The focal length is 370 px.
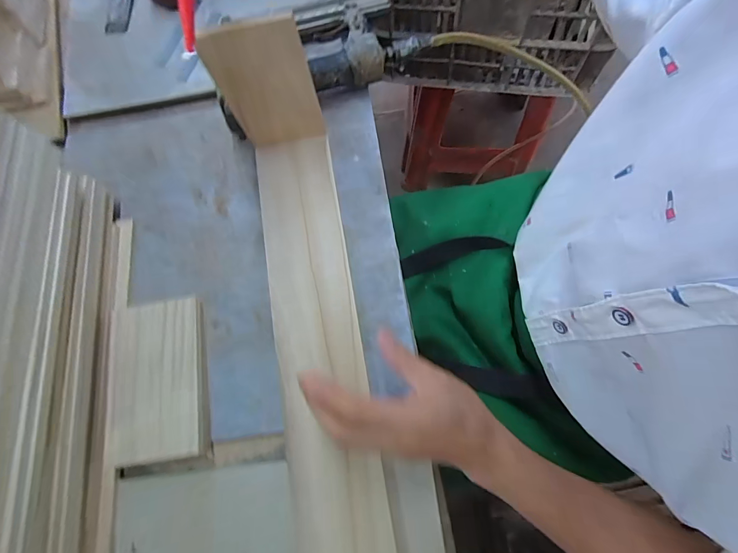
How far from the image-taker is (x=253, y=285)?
39.9 centimetres

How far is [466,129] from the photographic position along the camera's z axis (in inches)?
47.10

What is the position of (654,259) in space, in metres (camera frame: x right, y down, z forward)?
(0.158, -0.009, 0.202)

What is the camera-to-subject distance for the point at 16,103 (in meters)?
0.465

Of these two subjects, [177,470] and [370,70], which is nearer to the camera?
[177,470]

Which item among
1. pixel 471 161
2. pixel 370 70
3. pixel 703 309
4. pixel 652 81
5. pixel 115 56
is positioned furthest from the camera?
pixel 471 161

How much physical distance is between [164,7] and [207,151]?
225 millimetres

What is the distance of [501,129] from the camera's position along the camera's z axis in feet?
3.864

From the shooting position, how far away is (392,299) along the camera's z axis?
0.388m

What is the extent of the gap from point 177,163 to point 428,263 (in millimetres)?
336

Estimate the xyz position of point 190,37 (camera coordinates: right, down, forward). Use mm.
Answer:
(-119, -159, 243)

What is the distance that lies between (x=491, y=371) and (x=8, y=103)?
67.1cm

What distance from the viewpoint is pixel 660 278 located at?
0.636 ft

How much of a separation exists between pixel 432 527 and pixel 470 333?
0.199 metres

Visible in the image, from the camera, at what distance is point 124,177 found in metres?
0.456

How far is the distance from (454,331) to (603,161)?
238 mm

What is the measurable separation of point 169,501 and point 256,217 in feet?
0.985

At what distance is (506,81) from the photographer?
25.63 inches

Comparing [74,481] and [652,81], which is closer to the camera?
[652,81]

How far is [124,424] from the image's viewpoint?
333mm

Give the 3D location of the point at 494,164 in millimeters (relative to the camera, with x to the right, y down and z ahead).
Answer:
(332, -297, 969)

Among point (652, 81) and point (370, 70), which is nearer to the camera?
point (652, 81)

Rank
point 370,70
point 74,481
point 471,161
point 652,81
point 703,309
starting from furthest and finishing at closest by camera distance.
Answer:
1. point 471,161
2. point 370,70
3. point 74,481
4. point 652,81
5. point 703,309
